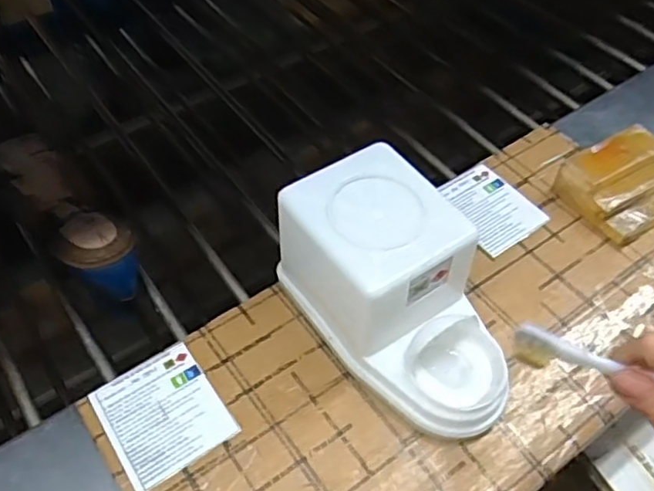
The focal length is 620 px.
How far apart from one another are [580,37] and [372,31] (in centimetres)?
29.1

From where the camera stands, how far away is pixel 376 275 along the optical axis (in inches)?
14.79

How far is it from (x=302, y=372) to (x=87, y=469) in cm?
15.8

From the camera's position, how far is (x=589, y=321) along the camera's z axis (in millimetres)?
484

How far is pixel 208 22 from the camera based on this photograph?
94.2 centimetres

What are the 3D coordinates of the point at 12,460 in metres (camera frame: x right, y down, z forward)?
(-0.214, 0.147, 0.419)

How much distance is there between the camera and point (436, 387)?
41.8 cm

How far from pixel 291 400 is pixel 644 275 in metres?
0.31

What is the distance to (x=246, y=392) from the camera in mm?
440

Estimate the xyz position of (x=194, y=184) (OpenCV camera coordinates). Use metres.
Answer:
(-0.217, -0.099, 1.008)

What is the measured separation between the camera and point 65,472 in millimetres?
409

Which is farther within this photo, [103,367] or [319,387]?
[103,367]

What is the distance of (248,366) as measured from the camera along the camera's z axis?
1.485ft

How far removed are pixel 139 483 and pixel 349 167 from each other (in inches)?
9.97

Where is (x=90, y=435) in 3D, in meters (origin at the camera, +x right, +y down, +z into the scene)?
(-0.162, 0.130, 0.420)

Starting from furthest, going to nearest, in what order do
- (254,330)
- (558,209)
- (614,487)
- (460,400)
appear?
(614,487), (558,209), (254,330), (460,400)

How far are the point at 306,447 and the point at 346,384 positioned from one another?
0.05 metres

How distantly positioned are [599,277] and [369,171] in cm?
22.3

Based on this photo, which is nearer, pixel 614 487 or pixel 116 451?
pixel 116 451

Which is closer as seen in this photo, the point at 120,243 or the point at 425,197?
the point at 425,197

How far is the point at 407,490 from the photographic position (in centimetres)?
40.2

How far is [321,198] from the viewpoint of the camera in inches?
16.40

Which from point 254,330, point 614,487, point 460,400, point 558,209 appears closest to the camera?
point 460,400
